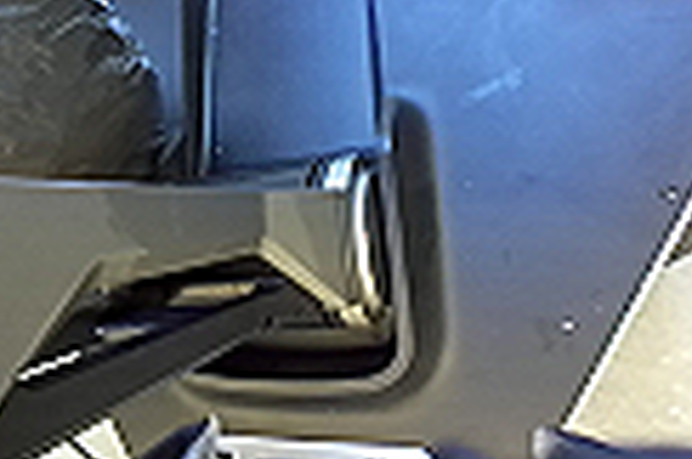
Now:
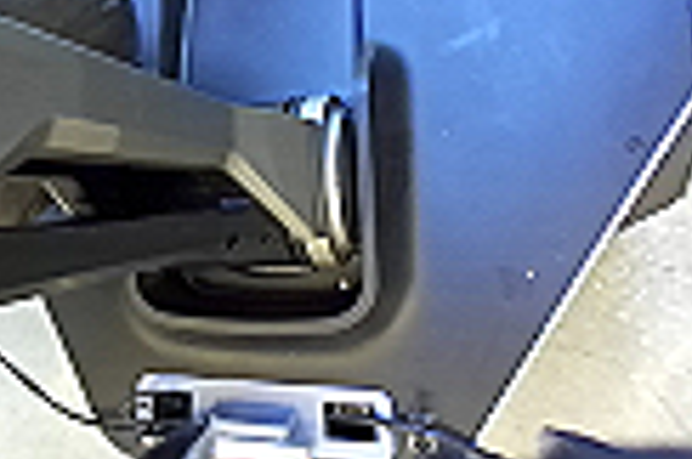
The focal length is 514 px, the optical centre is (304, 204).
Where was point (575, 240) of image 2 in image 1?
[615, 290]
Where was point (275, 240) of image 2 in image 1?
[308, 314]
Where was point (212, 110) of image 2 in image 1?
[243, 202]
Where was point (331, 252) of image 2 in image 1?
[365, 316]
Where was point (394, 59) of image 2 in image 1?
[416, 114]
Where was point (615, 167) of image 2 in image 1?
[648, 216]
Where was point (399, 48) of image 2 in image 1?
[419, 102]
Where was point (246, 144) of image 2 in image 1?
[277, 227]
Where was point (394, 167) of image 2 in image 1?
[422, 221]
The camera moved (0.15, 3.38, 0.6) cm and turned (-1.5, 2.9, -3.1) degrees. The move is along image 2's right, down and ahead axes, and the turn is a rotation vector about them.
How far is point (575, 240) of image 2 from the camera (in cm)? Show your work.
Match in image 1: (615, 290)
Lens distortion: small
Corrected for the turn = (615, 290) rotated by (1.5, -2.9, 3.1) degrees = (575, 289)
Disparity in y = 289 - 240 = 49 px
Pixels from centre = 289 - 204 = 85 px
Depth = (focal length * move down - pixels from centre * move ahead) / disparity = (514 * 3.38 - 85 * 0.6) / 49 = (1737.32 - 51) / 49 = 1686.32 / 49 = 34.4 cm
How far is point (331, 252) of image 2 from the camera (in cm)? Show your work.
Match in image 1: (365, 316)
Lens distortion: small
Corrected for the turn = (365, 316) rotated by (1.5, -2.9, 3.1) degrees = (333, 304)
Disparity in y = 304 - 252 = 52 px
Pixels from centre = 304 - 204 = 100 px
Depth = (focal length * move down - pixels from centre * move ahead) / disparity = (514 * 3.38 - 100 * 0.6) / 52 = (1737.32 - 60) / 52 = 1677.32 / 52 = 32.3 cm
